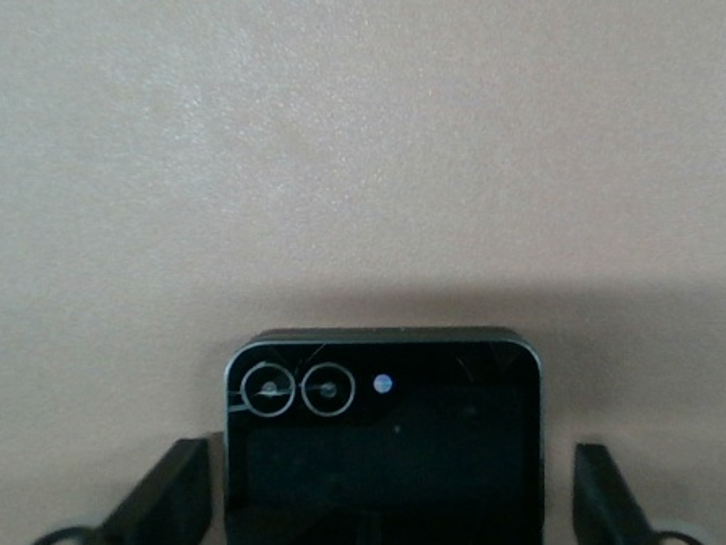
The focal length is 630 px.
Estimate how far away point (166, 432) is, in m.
0.156
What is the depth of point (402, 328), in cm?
15.6
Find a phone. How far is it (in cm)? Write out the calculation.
Location: (386, 446)
Endpoints: (226, 464), (542, 464)
Span in the image = 542 - 226 = 316 px
Physical span ≈ 6.9 cm
Depth = focal length × physical span / span in the image = 630 × 6.9 / 316 = 13.8 cm
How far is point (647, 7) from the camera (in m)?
0.160
